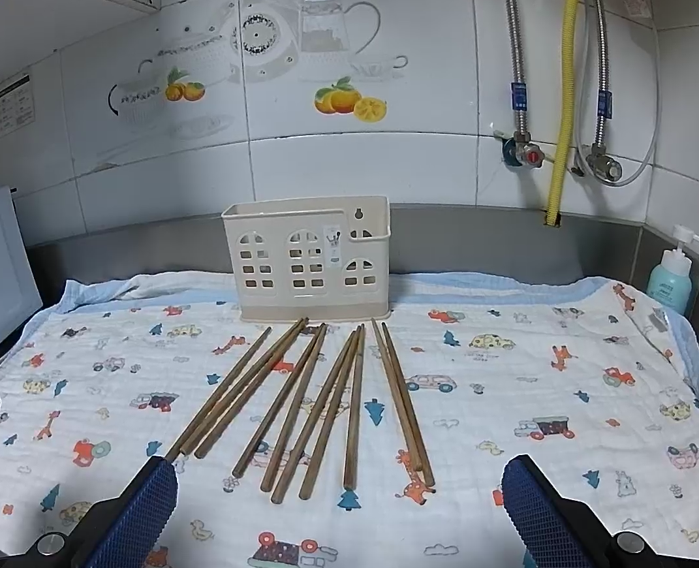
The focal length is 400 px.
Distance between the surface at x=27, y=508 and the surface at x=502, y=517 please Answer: About 15.5 inches.
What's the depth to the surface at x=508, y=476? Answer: About 3.9 inches.
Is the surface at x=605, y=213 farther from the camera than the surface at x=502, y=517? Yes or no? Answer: Yes.
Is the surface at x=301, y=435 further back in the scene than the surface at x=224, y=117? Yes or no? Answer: No.
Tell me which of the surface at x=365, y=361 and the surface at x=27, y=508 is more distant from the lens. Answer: The surface at x=365, y=361.
